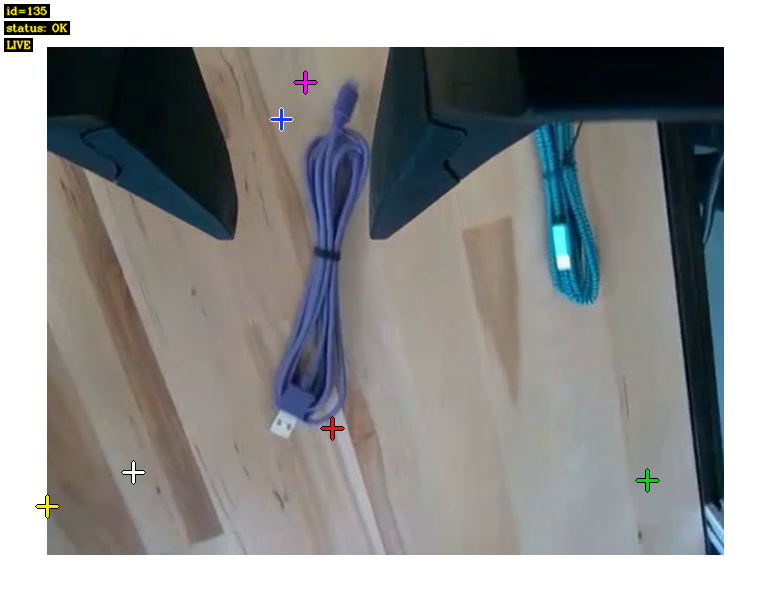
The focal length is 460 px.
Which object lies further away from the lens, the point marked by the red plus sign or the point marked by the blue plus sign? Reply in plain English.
The point marked by the red plus sign, it's more distant.
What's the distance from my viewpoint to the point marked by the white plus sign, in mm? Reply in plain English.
244 millimeters, roughly.
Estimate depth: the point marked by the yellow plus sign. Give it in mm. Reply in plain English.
The camera is 235 millimeters from the point marked by the yellow plus sign.
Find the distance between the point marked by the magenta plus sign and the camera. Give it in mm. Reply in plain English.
Roughly 232 millimeters from the viewpoint.
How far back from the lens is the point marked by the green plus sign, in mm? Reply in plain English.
340 millimeters or so.
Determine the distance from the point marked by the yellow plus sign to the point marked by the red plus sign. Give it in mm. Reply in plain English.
Straight line: 164 millimeters.
